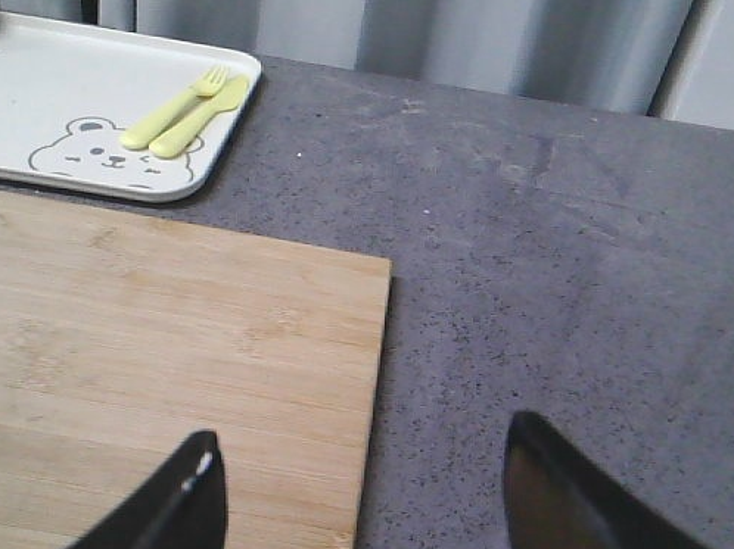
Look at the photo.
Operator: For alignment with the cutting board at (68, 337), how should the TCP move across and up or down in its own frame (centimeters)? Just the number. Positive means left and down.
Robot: [+15.1, +8.8]
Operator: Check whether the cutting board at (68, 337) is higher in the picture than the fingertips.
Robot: yes
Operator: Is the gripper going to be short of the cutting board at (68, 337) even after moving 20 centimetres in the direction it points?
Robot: yes
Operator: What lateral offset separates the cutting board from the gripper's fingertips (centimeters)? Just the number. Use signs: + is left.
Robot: +15.1
